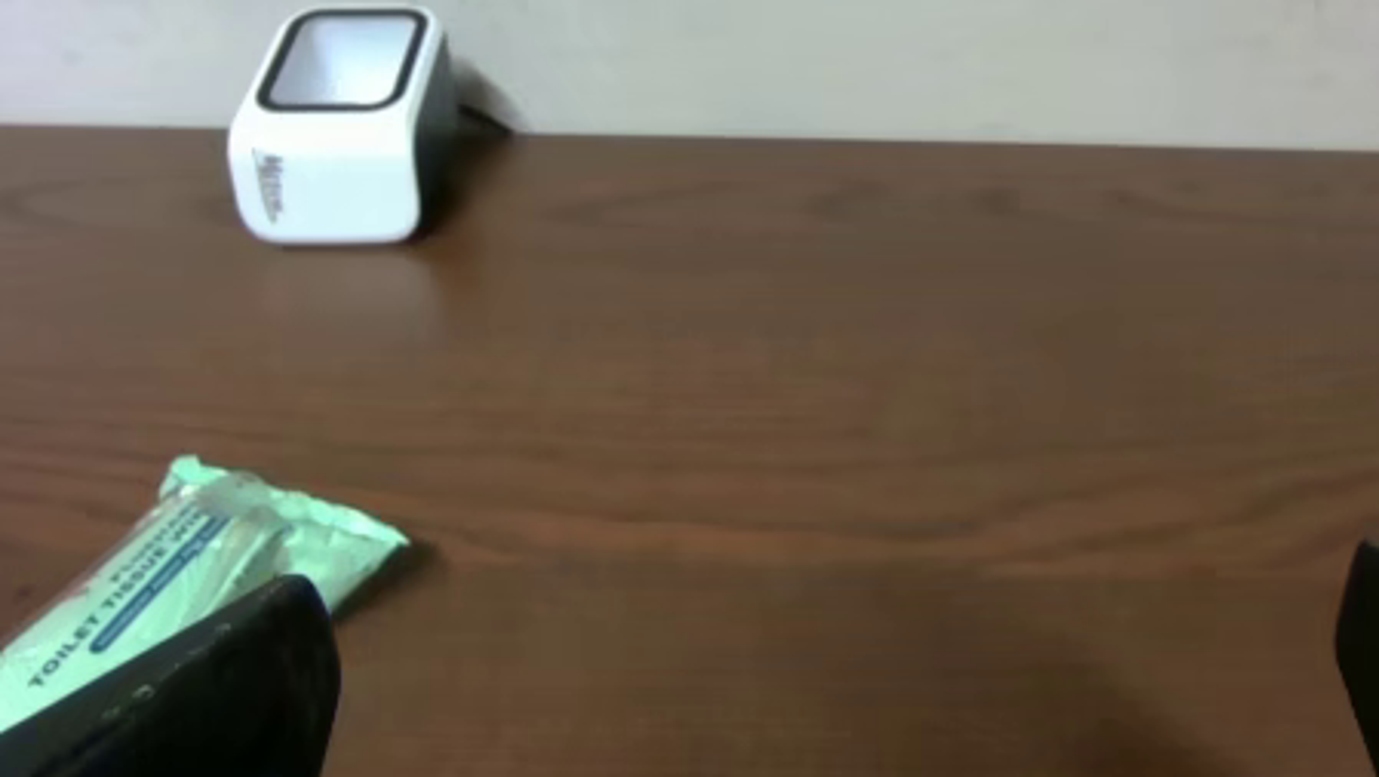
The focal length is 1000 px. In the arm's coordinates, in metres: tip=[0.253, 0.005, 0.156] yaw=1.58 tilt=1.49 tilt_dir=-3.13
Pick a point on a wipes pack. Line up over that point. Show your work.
Wipes pack: pixel (148, 597)
Going straight down, the gripper lands: below the picture
Gap right in the picture ≈ -0.171 m
Gap up in the picture ≈ 0.116 m
Picture right, in the arm's axes = (cos(yaw), sin(yaw)) = (cos(1.58), sin(1.58)) = (-0.009, 1.000)
Picture up, in the arm's axes = (-sin(yaw), cos(yaw)) = (-1.000, -0.009)
Move = gap right × picture right + gap up × picture up = -0.171 × (-0.009, 1.000) + 0.116 × (-1.000, -0.009) = (-0.114, -0.172) m
Goal = tip + move = (0.253, 0.005) + (-0.114, -0.172) = (0.139, -0.167) m
Distance to move = √((-0.114)² + (-0.172)²) = 0.206 m
Lined up already (within 0.02 m)? 0.206 ≥ 0.02, so no
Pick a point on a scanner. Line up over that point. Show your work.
Scanner: pixel (342, 124)
Going straight down, the gripper lands: below the picture
Gap right in the picture ≈ -0.222 m
Gap up in the picture ≈ 0.372 m
Picture right, in the arm's axes = (cos(yaw), sin(yaw)) = (cos(1.58), sin(1.58)) = (-0.009, 1.000)
Picture up, in the arm's axes = (-sin(yaw), cos(yaw)) = (-1.000, -0.009)
Move = gap right × picture right + gap up × picture up = -0.222 × (-0.009, 1.000) + 0.372 × (-1.000, -0.009) = (-0.370, -0.225) m
Goal = tip + move = (0.253, 0.005) + (-0.370, -0.225) = (-0.117, -0.220) m
Distance to move = √((-0.370)² + (-0.225)²) = 0.433 m
Lined up already (within 0.02 m)? 0.433 ≥ 0.02, so no
